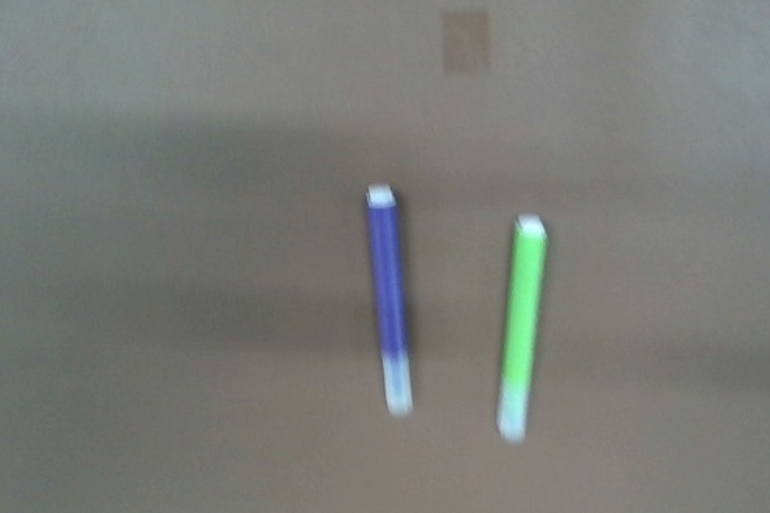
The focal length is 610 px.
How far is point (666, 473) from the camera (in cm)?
38.2
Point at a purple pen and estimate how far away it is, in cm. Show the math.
Position in the image: (389, 300)
Edge pixels: (380, 185), (400, 415)
Apparent span = sqrt((400 - 380)^2 + (415 - 185)^2) = 231 px
True span ≈ 14.3 cm
Distance from the camera = focal length * true span / apparent span = 610 * 14.3 / 231 = 37.8 cm
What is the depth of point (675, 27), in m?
0.30
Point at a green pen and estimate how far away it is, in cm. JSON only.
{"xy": [520, 327], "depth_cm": 34.8}
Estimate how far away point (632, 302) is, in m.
0.35
